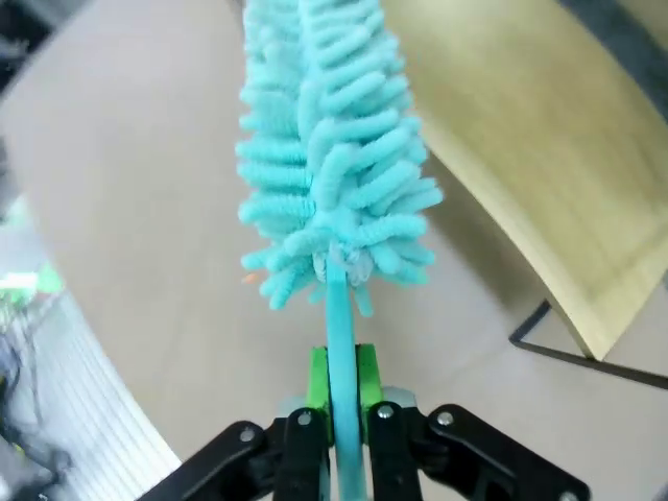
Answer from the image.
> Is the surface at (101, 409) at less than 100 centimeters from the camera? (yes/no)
Yes
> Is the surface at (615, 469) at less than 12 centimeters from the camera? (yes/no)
No
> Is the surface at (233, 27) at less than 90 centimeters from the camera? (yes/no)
Yes
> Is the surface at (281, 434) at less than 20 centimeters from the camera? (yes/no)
Yes
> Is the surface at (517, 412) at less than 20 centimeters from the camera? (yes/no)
No
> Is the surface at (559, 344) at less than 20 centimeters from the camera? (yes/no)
No
